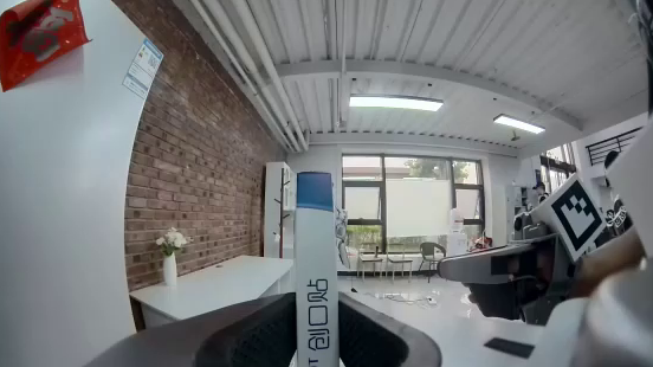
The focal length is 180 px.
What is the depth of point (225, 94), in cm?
140.0
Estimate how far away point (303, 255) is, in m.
0.09
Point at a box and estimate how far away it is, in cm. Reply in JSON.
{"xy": [316, 306], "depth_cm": 8.6}
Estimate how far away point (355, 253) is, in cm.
349.1
